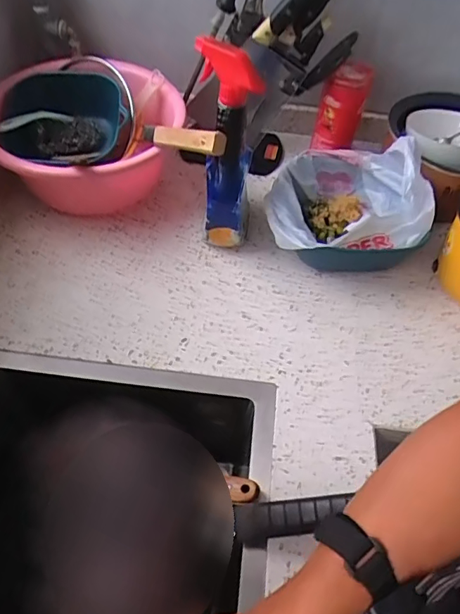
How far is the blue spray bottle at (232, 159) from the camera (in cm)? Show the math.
Edge pixels: (224, 42), (236, 247)
True span ≈ 27.2 cm
Span in the image = sqrt((236 - 224)^2 + (247 - 42)^2) = 205 px
Focal length ≈ 490 px
Distance = focal length * true span / span in the image = 490 * 27.2 / 205 = 65.0 cm
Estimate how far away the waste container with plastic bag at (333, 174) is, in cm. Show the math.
Edge pixels: (264, 203), (435, 203)
True span ≈ 24.9 cm
Span in the image = 435 - 264 = 171 px
Distance = focal length * true span / span in the image = 490 * 24.9 / 171 = 71.4 cm
